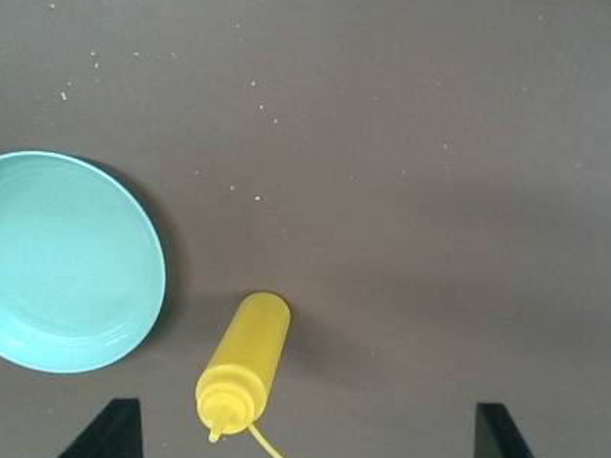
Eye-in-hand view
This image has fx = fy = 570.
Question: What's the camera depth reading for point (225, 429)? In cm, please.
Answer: 36.0 cm

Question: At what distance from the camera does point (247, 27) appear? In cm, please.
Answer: 44.4 cm

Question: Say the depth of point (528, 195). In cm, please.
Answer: 45.7 cm

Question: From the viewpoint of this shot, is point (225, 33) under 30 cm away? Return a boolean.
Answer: False

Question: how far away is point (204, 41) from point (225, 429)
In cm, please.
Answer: 28.8 cm

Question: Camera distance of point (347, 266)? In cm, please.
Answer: 49.3 cm

